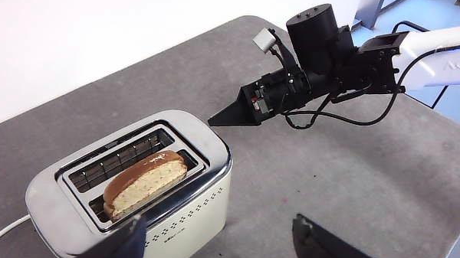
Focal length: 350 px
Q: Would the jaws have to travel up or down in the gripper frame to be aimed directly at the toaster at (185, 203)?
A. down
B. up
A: A. down
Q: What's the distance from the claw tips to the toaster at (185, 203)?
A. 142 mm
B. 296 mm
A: B. 296 mm
